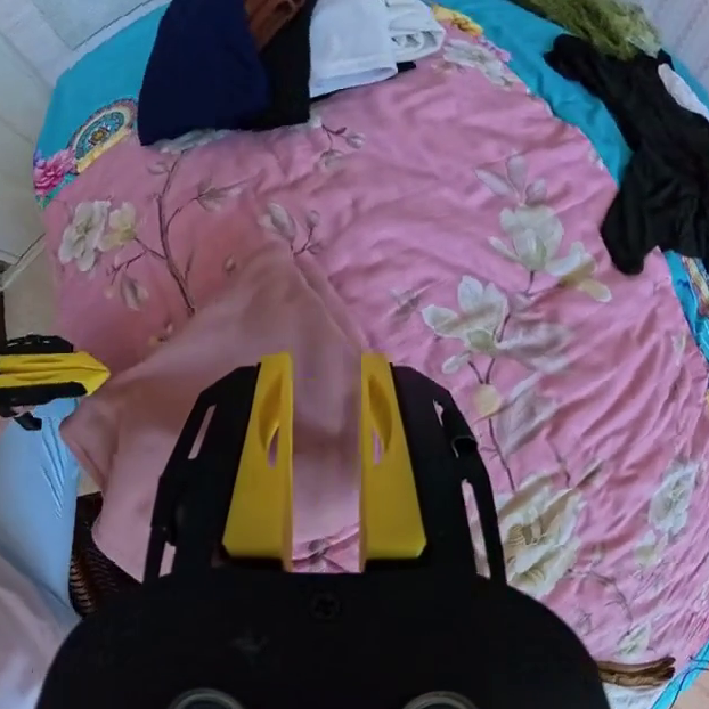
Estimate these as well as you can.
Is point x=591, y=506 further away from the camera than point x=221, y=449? yes
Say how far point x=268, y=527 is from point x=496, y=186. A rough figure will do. 37 centimeters
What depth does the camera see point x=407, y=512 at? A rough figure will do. 7 centimeters
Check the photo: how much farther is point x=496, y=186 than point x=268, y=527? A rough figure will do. 24 centimeters
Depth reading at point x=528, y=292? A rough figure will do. 30 centimeters
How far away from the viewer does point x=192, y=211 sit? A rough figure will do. 30 centimeters
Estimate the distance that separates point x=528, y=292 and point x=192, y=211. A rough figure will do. 37 centimeters
